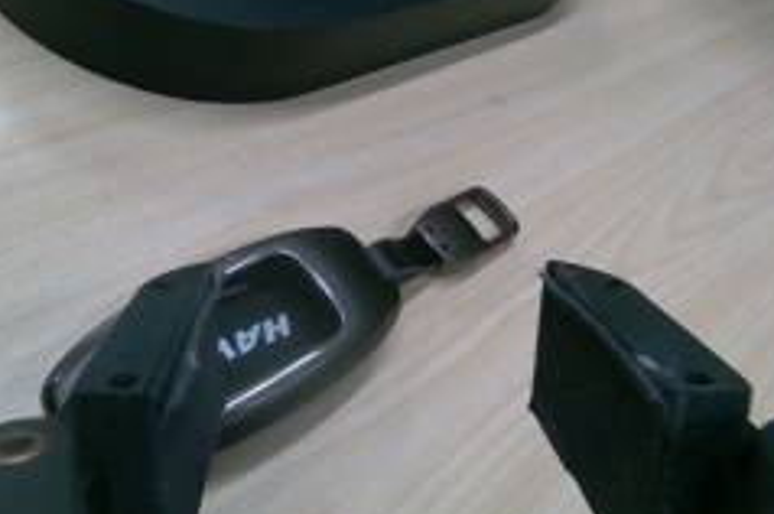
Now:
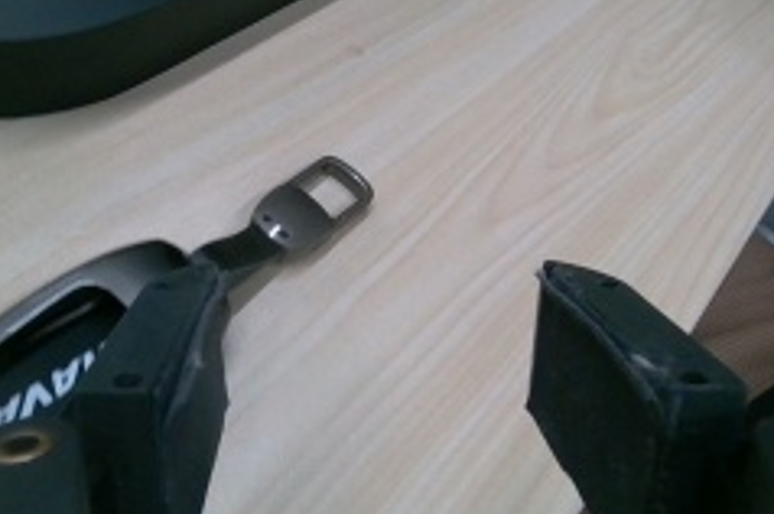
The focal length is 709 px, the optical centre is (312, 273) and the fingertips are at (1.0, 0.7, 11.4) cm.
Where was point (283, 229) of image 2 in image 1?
[444, 242]
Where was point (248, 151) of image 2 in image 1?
[407, 169]
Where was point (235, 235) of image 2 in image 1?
[401, 239]
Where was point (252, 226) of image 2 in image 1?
[414, 234]
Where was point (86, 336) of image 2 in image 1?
[261, 304]
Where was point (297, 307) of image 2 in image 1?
[448, 318]
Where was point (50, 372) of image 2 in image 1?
[234, 331]
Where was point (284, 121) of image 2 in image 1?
[437, 150]
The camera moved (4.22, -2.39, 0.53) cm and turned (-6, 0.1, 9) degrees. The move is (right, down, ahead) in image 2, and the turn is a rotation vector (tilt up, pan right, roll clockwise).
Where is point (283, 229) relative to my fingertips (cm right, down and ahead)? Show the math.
Same point in image 1: (444, 242)
Lens distortion: small
With the camera's turn undone = (444, 242) rotated by (6, -0.1, -9) degrees = (432, 147)
Parallax in x = 432 - 283 = 149 px
Pixels from centre = 432 - 312 = 120 px
Depth = (focal length * move right - pixels from centre * move ahead) / parallax = (709 * 4.22 - 120 * 0.53) / 149 = (2991.98 - 63.6) / 149 = 2928.38 / 149 = 19.7 cm
Right of the camera = (x - centre x) * depth / focal length = (283 - 312) * 19.7 / 709 = -0.8 cm
Down from the camera = (y - centre y) * depth / focal length = (229 - 273) * 19.7 / 709 = -1.2 cm
From the fingertips = (right, down, depth) - fingertips = (-0.8, -1.2, 19.7) - (1.0, 0.7, 11.4) = (-1.8, -1.9, 8.3) cm
Would closing now pinch that exact spot? no
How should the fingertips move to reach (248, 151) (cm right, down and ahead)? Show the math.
Same point in image 1: (407, 169)
Lens distortion: small
With the camera's turn undone = (407, 169) rotated by (6, -0.1, -9) degrees = (384, 78)
Parallax in x = 384 - 248 = 136 px
Pixels from centre = 384 - 312 = 72 px
Depth = (focal length * move right - pixels from centre * move ahead) / parallax = (709 * 4.22 - 72 * 0.53) / 136 = (2991.98 - 38.16) / 136 = 2953.82 / 136 = 21.7 cm
Right of the camera = (x - centre x) * depth / focal length = (248 - 312) * 21.7 / 709 = -2.0 cm
Down from the camera = (y - centre y) * depth / focal length = (151 - 273) * 21.7 / 709 = -3.7 cm
From the fingertips = (right, down, depth) - fingertips = (-2.0, -3.7, 21.7) - (1.0, 0.7, 11.4) = (-3.0, -4.4, 10.3) cm
Would closing now pinch that exact spot? no
